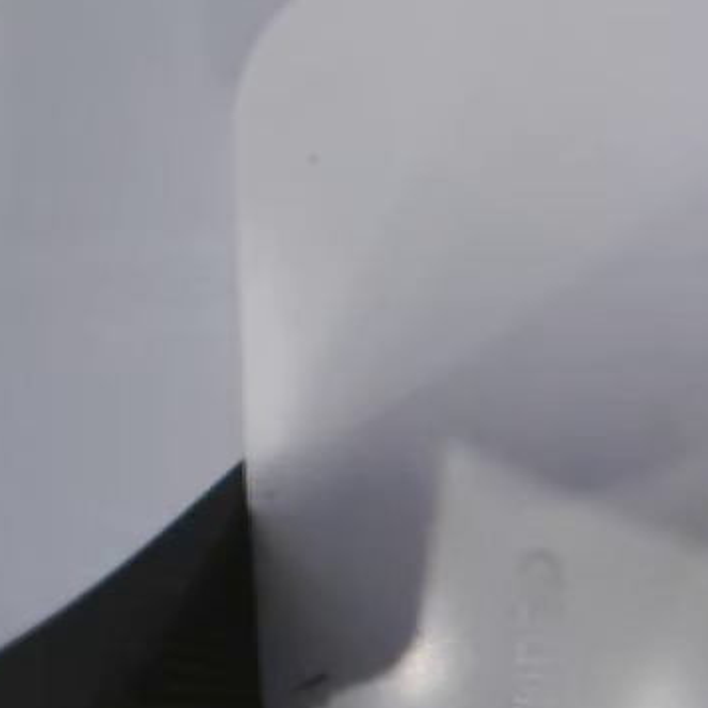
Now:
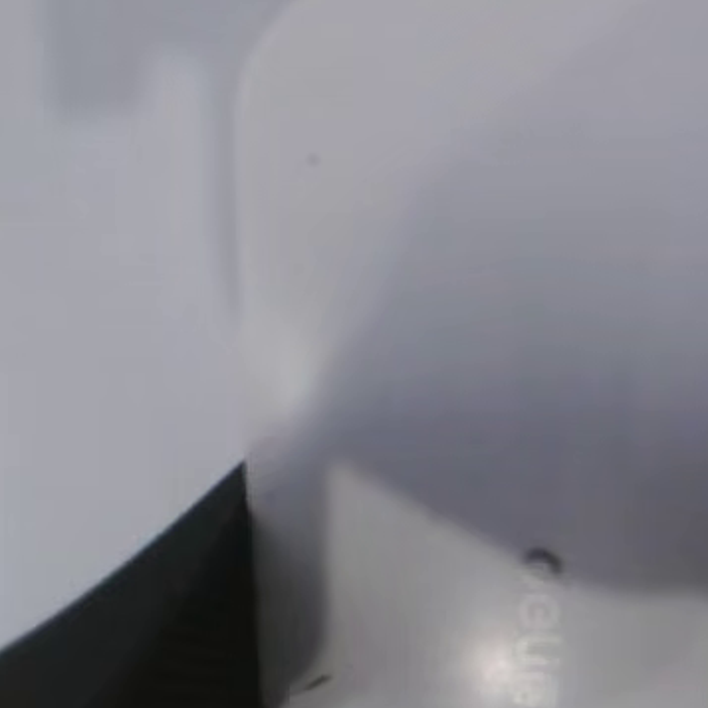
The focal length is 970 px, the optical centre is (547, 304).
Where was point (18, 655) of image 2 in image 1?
on the gripper
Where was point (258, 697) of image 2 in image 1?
on the gripper
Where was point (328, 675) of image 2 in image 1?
moved
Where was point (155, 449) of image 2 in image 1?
out of view
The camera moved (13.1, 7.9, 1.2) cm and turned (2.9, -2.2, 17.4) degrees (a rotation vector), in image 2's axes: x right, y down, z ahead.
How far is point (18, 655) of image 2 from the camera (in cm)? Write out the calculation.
Match in image 1: it moves with the camera, so can't triangulate
Estimated depth ≈ 7.7 cm
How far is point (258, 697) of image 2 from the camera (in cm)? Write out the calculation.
Match in image 1: it moves with the camera, so can't triangulate
Estimated depth ≈ 10.2 cm
